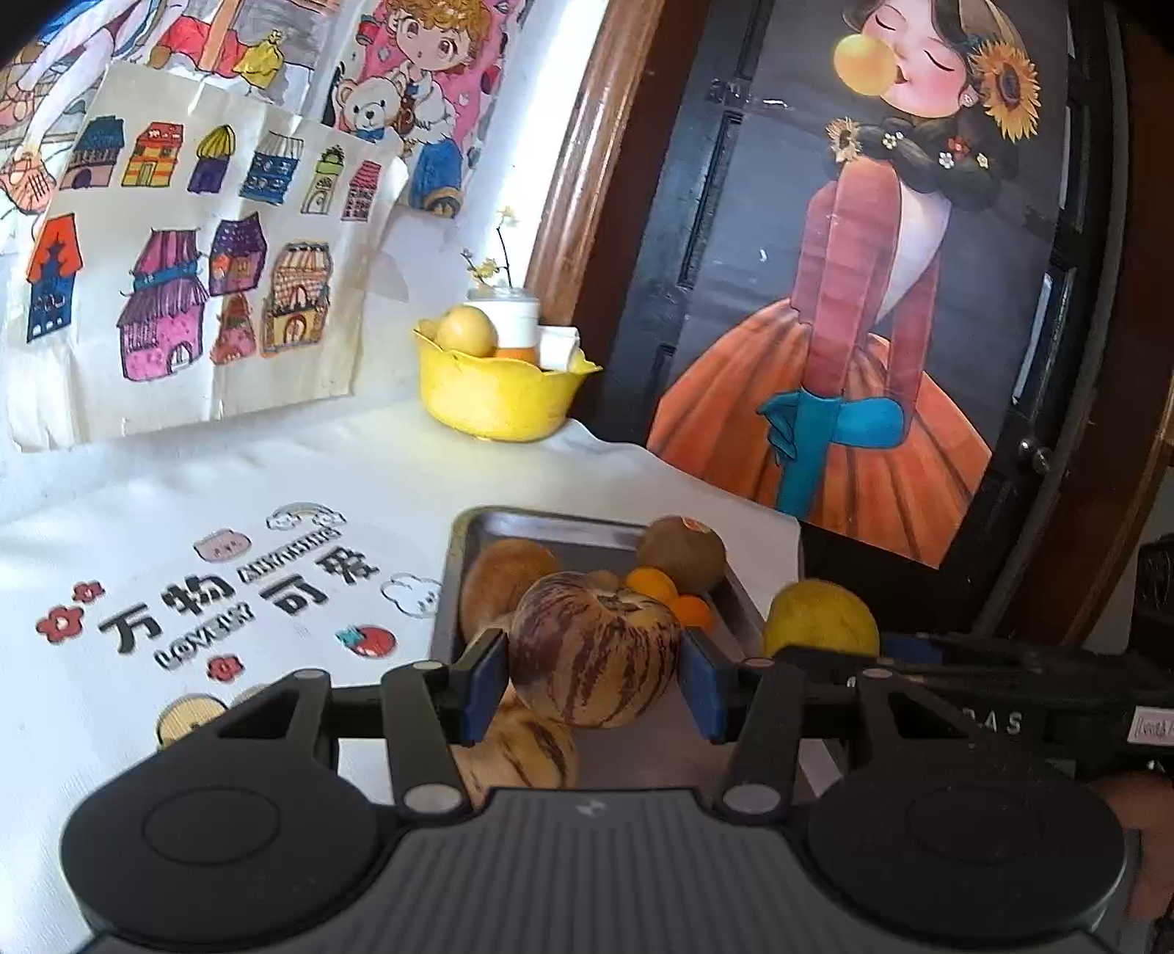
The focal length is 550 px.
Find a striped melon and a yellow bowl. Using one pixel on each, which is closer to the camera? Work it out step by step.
Striped melon: at (593, 654), depth ≈ 12.5 cm
Yellow bowl: at (499, 398), depth ≈ 53.1 cm
Comparison: 12.5 < 53.1
Answer: striped melon
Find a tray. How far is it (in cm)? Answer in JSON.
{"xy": [658, 750], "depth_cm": 24.1}
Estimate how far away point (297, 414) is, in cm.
46.7
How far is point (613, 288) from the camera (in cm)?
77.9
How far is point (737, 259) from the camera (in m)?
0.782
